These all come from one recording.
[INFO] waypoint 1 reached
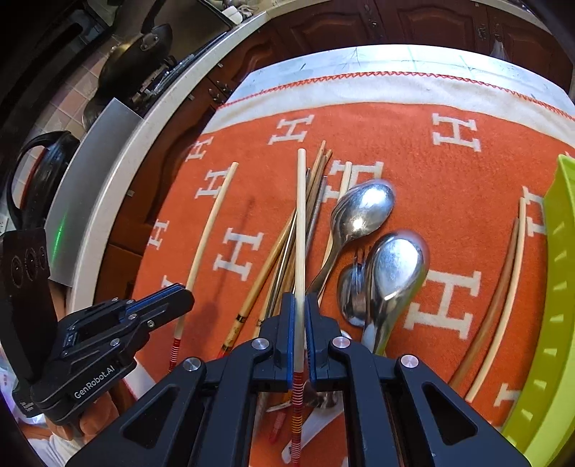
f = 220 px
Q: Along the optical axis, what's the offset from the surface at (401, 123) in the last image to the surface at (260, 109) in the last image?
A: 0.106 m
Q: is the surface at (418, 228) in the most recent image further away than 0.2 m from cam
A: No
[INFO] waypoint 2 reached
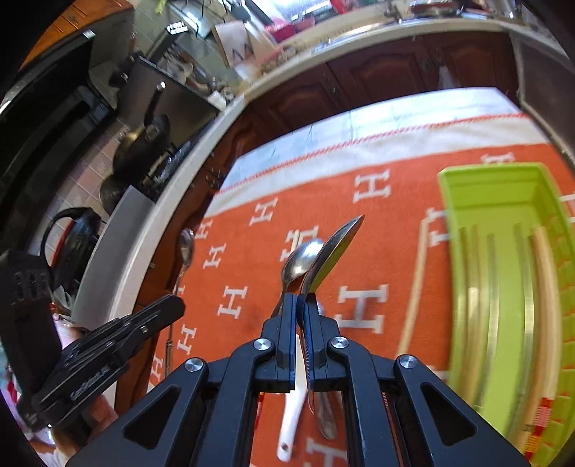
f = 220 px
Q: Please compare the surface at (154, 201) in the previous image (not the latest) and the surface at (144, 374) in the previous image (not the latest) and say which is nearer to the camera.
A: The surface at (144, 374) in the previous image (not the latest)
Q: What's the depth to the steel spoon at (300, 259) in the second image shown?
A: 0.243 m
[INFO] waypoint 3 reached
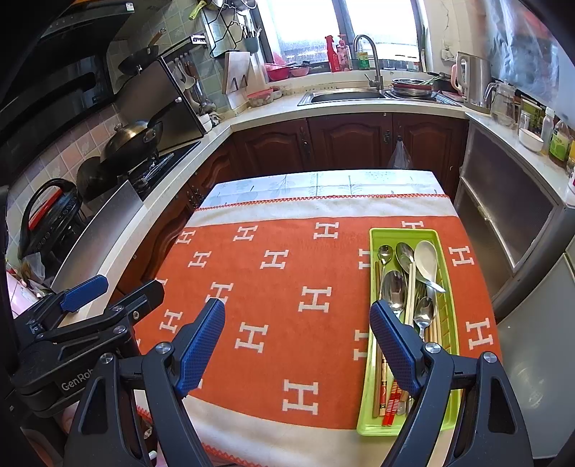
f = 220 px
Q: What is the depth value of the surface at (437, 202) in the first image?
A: 0.135 m
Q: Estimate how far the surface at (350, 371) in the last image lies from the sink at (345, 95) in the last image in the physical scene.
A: 1.183 m
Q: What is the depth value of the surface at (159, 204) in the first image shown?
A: 0.362 m
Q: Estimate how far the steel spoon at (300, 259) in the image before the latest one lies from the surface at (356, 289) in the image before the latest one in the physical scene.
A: 0.072 m
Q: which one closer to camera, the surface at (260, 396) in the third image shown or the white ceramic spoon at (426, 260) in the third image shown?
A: The surface at (260, 396) in the third image shown
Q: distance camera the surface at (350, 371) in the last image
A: 0.251 m
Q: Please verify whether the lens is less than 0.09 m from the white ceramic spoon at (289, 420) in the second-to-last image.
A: No
